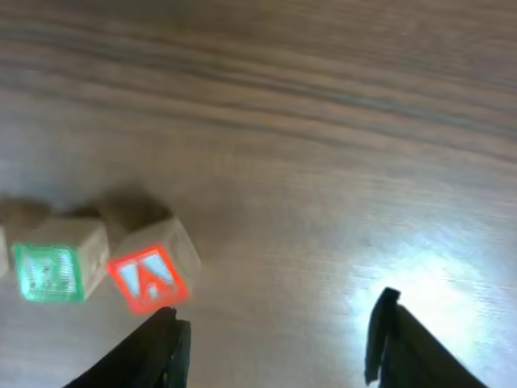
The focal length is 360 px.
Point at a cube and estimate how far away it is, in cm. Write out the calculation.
Position in the image: (155, 265)
Opposite edges: (117, 287), (194, 248)
Size in pixels = √((194 - 117)² + (287 - 248)²) = 86 px
Real size ≈ 4.1 cm
Distance = focal length × real size / size in pixels = 360 × 4.1 / 86 = 17.2 cm
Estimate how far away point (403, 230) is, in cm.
18.4
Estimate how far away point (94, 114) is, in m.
0.168
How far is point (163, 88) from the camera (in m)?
0.163
